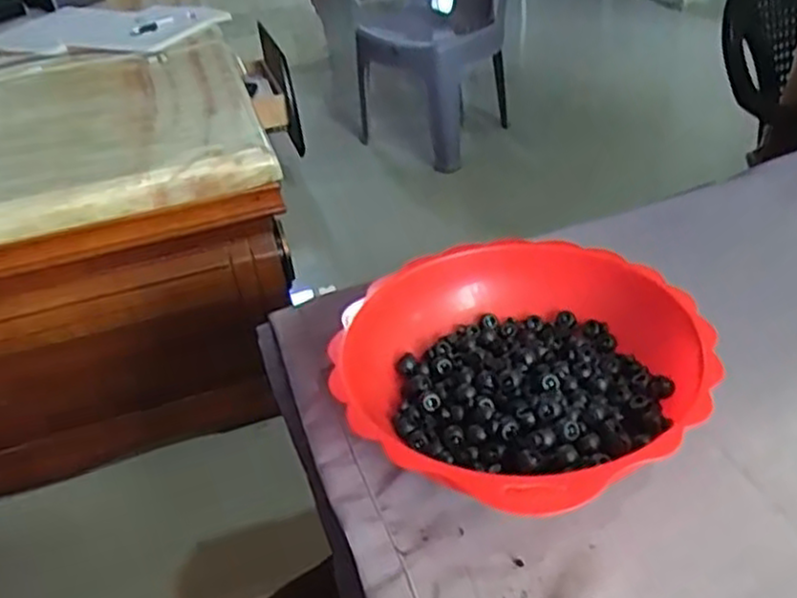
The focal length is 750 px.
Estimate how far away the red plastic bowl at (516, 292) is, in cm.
50.6
